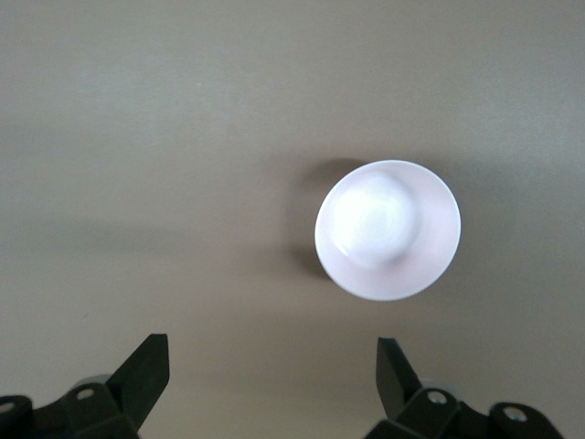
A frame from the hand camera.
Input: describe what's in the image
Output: A pale round bowl sits on a plain greyish-beige surface, with two black gripper fingers reaching in from the bottom edge.
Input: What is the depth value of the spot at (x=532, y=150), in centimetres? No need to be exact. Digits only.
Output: 32
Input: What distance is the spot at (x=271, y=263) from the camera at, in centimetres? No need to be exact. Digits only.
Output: 34
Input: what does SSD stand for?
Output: solid-state drive
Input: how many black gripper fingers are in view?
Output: two
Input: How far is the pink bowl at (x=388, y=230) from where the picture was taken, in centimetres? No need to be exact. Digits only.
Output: 33
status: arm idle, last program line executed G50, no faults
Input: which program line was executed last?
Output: G50
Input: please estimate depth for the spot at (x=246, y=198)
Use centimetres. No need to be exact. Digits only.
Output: 33
